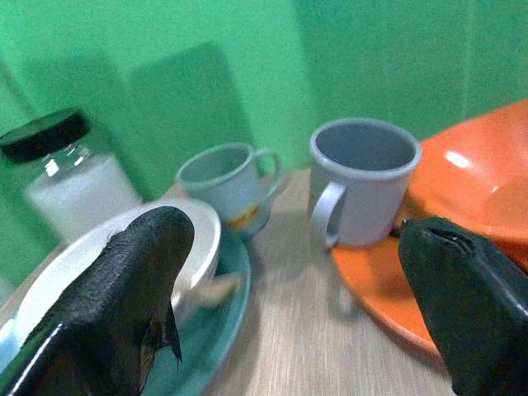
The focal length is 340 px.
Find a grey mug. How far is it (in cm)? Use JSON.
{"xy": [364, 176], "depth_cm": 22.4}
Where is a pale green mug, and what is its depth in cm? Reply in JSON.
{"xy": [235, 185], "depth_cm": 31.8}
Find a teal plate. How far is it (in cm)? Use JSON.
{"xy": [219, 330], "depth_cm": 23.9}
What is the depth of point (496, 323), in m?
0.064
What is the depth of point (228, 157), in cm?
38.0
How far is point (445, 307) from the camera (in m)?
0.081
